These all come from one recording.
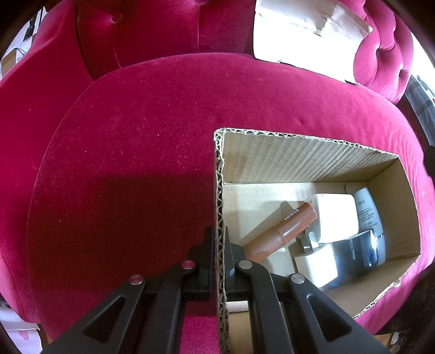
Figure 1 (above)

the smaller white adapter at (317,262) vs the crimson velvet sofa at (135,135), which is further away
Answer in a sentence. Checking the smaller white adapter at (317,262) against the crimson velvet sofa at (135,135), the farther from the camera turns out to be the crimson velvet sofa.
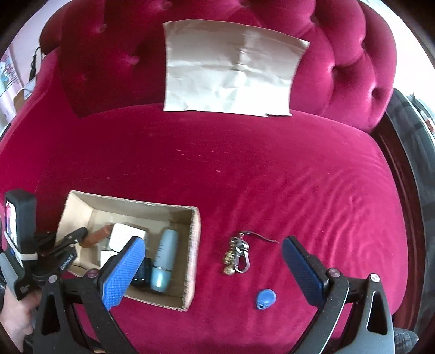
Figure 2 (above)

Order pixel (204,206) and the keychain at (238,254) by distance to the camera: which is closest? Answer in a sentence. Of pixel (204,206) and the keychain at (238,254), the camera is closer to the keychain at (238,254).
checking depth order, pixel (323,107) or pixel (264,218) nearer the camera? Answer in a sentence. For pixel (323,107) versus pixel (264,218), closer to the camera is pixel (264,218).
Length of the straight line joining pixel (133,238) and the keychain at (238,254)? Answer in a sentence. The distance from pixel (133,238) to the keychain at (238,254) is 15.8 centimetres.
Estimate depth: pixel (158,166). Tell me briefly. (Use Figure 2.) The z-distance from the camera to pixel (158,166) is 28.9 centimetres.
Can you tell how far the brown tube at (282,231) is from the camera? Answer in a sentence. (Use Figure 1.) The z-distance from the camera to the brown tube at (282,231) is 10.8 centimetres.
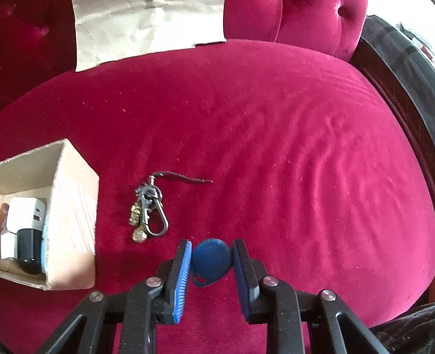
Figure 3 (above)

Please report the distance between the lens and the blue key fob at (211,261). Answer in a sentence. The camera sees the blue key fob at (211,261) at a depth of 10.8 centimetres.
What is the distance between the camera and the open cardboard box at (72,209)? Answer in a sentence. Relative to the camera, the open cardboard box at (72,209) sits at a depth of 12.0 centimetres.
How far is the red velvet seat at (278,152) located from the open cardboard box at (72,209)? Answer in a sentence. The actual distance between the red velvet seat at (278,152) and the open cardboard box at (72,209) is close to 21.0 centimetres.
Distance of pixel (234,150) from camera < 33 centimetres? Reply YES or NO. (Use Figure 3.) YES
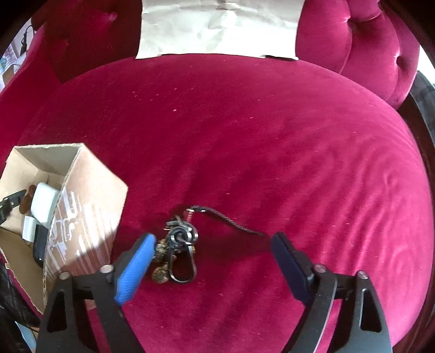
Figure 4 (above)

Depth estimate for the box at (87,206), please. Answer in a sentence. Looking through the camera, the box at (87,206) is about 8.6 centimetres away.
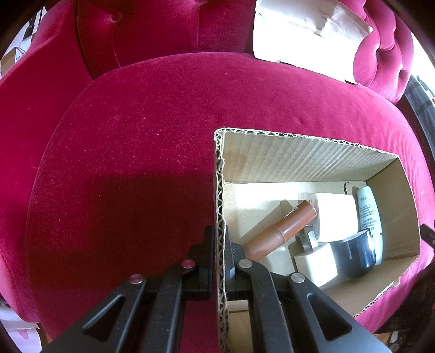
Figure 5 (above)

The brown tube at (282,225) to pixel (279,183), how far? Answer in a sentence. From the brown tube at (282,225) to pixel (279,183) it is 5.0 centimetres.
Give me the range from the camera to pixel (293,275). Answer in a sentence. Seen from the camera, pixel (293,275) lies at a depth of 6.6 centimetres.
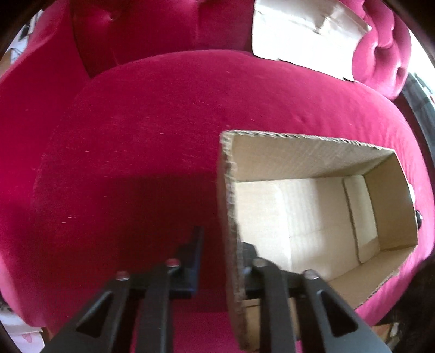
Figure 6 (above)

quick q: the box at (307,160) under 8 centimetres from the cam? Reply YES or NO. NO
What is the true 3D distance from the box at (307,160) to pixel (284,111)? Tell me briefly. The box at (307,160) and pixel (284,111) are 10.8 centimetres apart.
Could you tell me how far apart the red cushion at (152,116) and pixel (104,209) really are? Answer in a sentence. The Euclidean distance from the red cushion at (152,116) to pixel (104,209) measures 11.8 centimetres.
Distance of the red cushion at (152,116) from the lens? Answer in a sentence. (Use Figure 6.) The red cushion at (152,116) lies at roughly 17.7 centimetres from the camera.
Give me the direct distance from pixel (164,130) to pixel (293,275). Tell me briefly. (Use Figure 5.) Going straight from pixel (164,130) to pixel (293,275) covers 17.3 centimetres.
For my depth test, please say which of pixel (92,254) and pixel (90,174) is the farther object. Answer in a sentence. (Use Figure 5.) Comparing how far pixel (92,254) and pixel (90,174) are from the camera, the farther is pixel (90,174).
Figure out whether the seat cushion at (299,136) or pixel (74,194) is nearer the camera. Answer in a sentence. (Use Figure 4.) Pixel (74,194) and the seat cushion at (299,136) differ in depth, and the closer of them is pixel (74,194).
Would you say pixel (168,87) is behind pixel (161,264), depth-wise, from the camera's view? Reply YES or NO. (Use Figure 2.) YES
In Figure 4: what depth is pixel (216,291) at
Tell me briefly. Pixel (216,291) is at a depth of 10.8 centimetres.
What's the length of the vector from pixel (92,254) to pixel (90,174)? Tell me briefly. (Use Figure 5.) distance from pixel (92,254) to pixel (90,174) is roughly 8.6 centimetres
